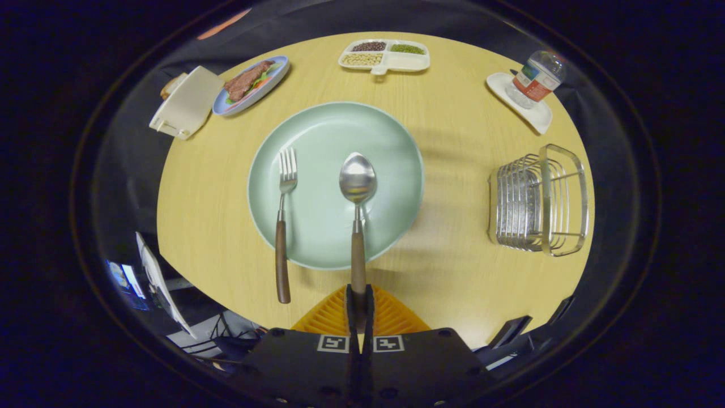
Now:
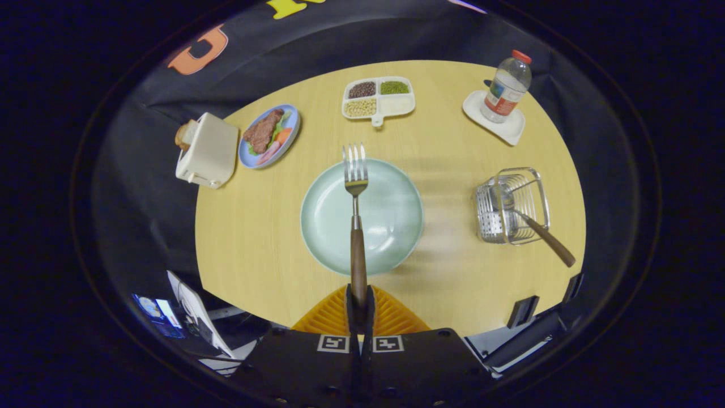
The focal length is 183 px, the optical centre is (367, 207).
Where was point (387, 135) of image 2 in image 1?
[388, 88]
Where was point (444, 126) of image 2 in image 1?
[461, 92]
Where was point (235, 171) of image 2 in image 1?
[208, 120]
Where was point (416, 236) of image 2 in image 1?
[404, 219]
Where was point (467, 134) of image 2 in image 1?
[487, 107]
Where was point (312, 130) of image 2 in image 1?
[299, 77]
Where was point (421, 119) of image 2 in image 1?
[433, 81]
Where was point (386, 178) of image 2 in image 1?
[377, 131]
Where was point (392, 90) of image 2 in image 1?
[404, 51]
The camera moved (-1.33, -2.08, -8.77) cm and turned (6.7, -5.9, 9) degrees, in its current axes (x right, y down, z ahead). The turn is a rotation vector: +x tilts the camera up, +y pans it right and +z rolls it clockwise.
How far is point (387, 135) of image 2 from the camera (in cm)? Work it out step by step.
In image 1: (388, 88)
Lens distortion: too large to triangulate
Depth by eye ≈ 31.1 cm
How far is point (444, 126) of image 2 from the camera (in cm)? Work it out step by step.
In image 1: (461, 92)
Lens distortion: too large to triangulate
Depth by eye ≈ 28.7 cm
